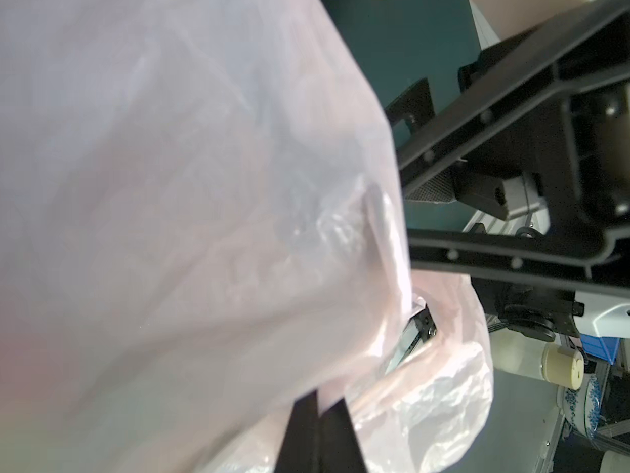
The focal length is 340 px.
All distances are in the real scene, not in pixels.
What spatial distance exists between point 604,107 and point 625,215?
0.090ft

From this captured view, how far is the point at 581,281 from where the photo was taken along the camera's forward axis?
4.08 inches

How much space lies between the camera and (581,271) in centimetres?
10.5

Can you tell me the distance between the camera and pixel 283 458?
0.073 m

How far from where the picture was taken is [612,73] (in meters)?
0.083

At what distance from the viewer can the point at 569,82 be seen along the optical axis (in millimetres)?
90

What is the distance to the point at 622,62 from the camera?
83 millimetres

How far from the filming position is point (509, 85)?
0.094 metres

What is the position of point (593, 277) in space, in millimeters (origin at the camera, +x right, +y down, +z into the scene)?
(85, 11, 104)

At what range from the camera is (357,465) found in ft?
0.233

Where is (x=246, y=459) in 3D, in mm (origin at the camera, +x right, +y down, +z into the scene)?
(-27, 81, 141)

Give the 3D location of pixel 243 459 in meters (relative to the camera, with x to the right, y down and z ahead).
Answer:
(-0.028, 0.081, 0.141)

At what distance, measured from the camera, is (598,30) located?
8.8 cm
